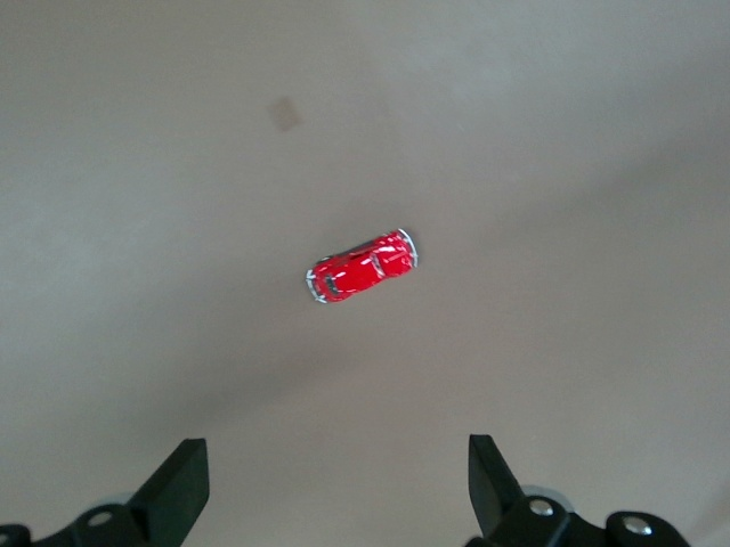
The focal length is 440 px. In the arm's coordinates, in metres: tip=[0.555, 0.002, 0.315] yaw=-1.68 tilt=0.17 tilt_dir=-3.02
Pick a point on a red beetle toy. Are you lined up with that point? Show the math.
Red beetle toy: at (340, 276)
Going straight down, the gripper lands at: (346, 266)
Error right in the image ≈ -0.006 m
Error up in the image ≈ -0.010 m
Image right, in the arm's axes = (cos(yaw), sin(yaw)) = (cos(-1.68), sin(-1.68)) = (-0.109, -0.994)
Image up, in the arm's axes = (-sin(yaw), cos(yaw)) = (0.994, -0.109)
Move = error right × image right + error up × image up = -0.006 × (-0.109, -0.994) + (-0.010) × (0.994, -0.109) = (-0.009, 0.007) m
Target = tip + move = (0.555, 0.002) + (-0.009, 0.007) = (0.546, 0.009) m
Distance to move = √((-0.009)² + 0.007²) = 0.011 m
Lined up (within 0.02 m)? 0.011 < 0.02, so yes
